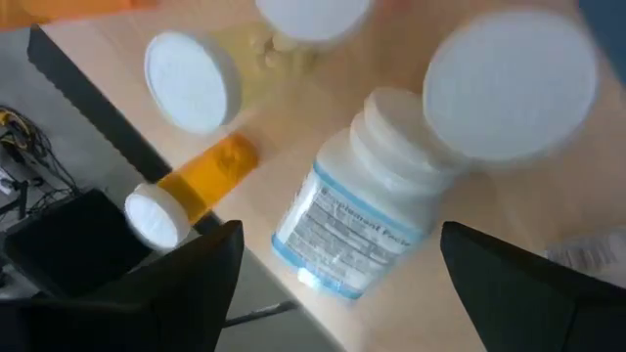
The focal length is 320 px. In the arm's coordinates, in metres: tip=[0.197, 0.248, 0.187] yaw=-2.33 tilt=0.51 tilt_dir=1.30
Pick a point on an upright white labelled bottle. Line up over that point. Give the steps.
Upright white labelled bottle: at (362, 225)
Spot straight below the gripper: (345, 234)
Offset right in the image ~ 0.007 m
Offset up in the image ~ 0.010 m
Image right, in the arm's axes = (cos(yaw), sin(yaw)) = (cos(-2.33), sin(-2.33)) = (-0.688, -0.725)
Image up, in the arm's axes = (-sin(yaw), cos(yaw)) = (0.725, -0.688)
Move = offset right * image right + offset up * image up = 0.007 * (-0.688, -0.725) + 0.010 * (0.725, -0.688) = (0.002, -0.012) m
New position = tip + move = (0.197, 0.248) + (0.002, -0.012) = (0.199, 0.236) m
Length of the move = sqrt(0.002**2 + (-0.012)**2) = 0.012 m
Already lined up (within 0.02 m)? 0.012 < 0.02, so yes
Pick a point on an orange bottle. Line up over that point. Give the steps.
Orange bottle: at (196, 191)
Spot straight below the gripper: (345, 234)
Offset right in the image ~ -0.067 m
Offset up in the image ~ -0.001 m
Image right, in the arm's axes = (cos(yaw), sin(yaw)) = (cos(-2.33), sin(-2.33)) = (-0.688, -0.725)
Image up, in the arm's axes = (-sin(yaw), cos(yaw)) = (0.725, -0.688)
Move = offset right * image right + offset up * image up = -0.067 * (-0.688, -0.725) + (-0.001) * (0.725, -0.688) = (0.045, 0.049) m
New position = tip + move = (0.197, 0.248) + (0.045, 0.049) = (0.242, 0.297) m
Length of the move = sqrt(0.045**2 + 0.049**2) = 0.067 m
Already lined up (within 0.02 m)? 0.067 >= 0.02, so no
